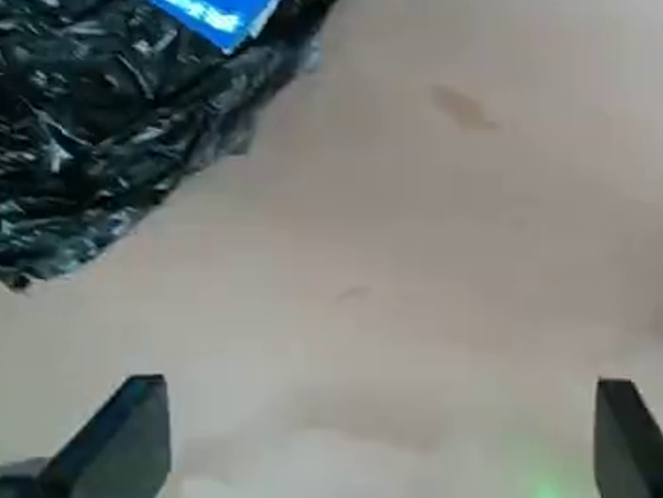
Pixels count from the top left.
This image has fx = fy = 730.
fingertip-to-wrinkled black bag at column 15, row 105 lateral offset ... left: 26.2 centimetres
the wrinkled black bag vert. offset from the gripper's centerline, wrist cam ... up: 4.1 centimetres
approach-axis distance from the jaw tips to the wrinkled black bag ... 31.5 centimetres
